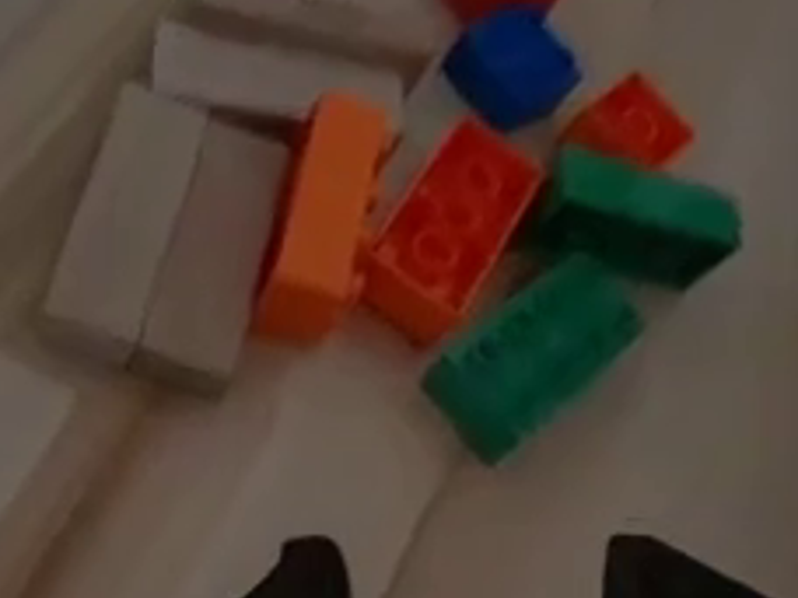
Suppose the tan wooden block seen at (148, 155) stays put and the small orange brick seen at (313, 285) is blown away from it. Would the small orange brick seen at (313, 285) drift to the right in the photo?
yes
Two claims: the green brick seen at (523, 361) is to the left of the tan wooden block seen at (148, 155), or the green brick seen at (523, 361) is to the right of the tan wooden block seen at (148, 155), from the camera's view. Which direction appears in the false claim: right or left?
left
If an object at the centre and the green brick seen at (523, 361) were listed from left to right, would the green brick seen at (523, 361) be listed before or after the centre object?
after
